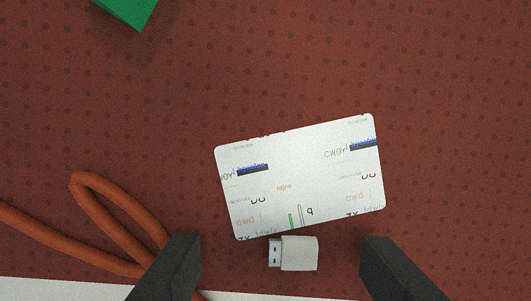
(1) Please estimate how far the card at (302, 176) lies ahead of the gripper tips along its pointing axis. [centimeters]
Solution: 1.1 cm.
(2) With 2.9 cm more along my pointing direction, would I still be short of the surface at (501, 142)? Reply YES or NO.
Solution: NO.
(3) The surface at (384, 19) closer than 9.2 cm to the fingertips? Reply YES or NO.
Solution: NO.
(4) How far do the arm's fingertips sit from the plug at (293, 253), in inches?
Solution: 0.3 in.
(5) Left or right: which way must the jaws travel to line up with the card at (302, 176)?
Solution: Right.
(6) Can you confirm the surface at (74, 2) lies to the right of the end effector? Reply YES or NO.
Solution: NO.
